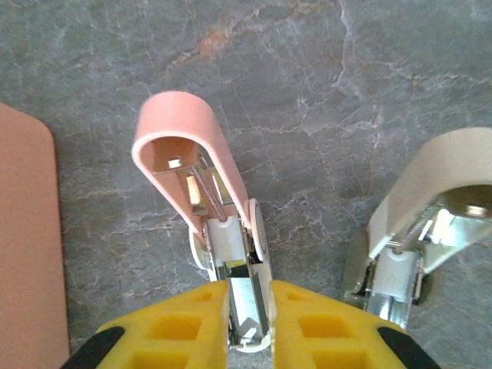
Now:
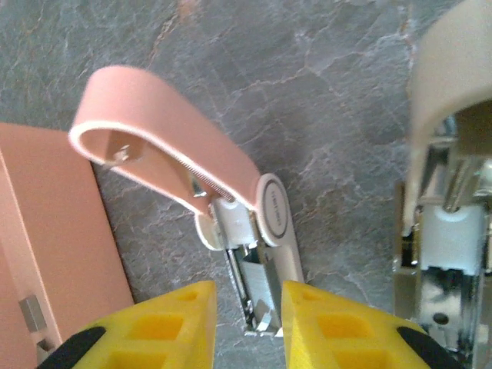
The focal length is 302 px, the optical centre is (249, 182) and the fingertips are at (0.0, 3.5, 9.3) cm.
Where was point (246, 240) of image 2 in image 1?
[234, 256]
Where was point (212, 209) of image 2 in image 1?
[205, 227]
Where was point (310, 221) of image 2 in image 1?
[280, 250]
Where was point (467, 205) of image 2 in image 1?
[407, 251]
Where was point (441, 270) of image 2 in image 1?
[383, 297]
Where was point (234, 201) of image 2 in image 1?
[227, 220]
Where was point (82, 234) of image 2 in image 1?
[33, 232]
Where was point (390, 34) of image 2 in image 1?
[365, 122]
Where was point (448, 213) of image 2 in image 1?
[395, 254]
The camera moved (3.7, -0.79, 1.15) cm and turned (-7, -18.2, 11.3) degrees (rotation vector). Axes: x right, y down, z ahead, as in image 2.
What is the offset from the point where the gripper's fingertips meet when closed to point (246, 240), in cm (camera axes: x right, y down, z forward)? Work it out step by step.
Match in image 1: (234, 256)
Lens distortion: small
With the camera's turn undone = (234, 256) rotated by (7, 18.2, -11.3) degrees = (342, 212)
Shift in x = 342 − 246 = 96 px
Pixels from centre = 342 − 249 = 93 px
Depth = (focal length × move right − pixels from centre × move ahead) / shift = (302 × 3.7 − 93 × 1.15) / 96 = (1117.4 − 106.95) / 96 = 1010.45 / 96 = 10.5 cm
Right of the camera = (x − centre x) × depth / focal length = (246 − 249) × 10.5 / 302 = -0.1 cm
Down from the camera = (y − centre y) × depth / focal length = (240 − 182) × 10.5 / 302 = 2.0 cm
Offset = (right, down, depth) − fingertips = (-0.1, 2.0, 10.5) − (0.0, 3.5, 9.3) = (-0.1, -1.5, 1.2) cm
Is that point where the fingertips would close? no
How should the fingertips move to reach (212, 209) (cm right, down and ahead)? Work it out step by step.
Match in image 1: (205, 227)
Lens distortion: small
With the camera's turn undone = (205, 227) rotated by (7, 18.2, -11.3) degrees = (307, 188)
Shift in x = 307 − 212 = 95 px
Pixels from centre = 307 − 249 = 58 px
Depth = (focal length × move right − pixels from centre × move ahead) / shift = (302 × 3.7 − 58 × 1.15) / 95 = (1117.4 − 66.7) / 95 = 1050.7 / 95 = 11.1 cm
Right of the camera = (x − centre x) × depth / focal length = (212 − 249) × 11.1 / 302 = -1.4 cm
Down from the camera = (y − centre y) × depth / focal length = (209 − 182) × 11.1 / 302 = 1.0 cm
Offset = (right, down, depth) − fingertips = (-1.4, 1.0, 11.1) − (0.0, 3.5, 9.3) = (-1.4, -2.5, 1.8) cm
Is that point where the fingertips would close? no
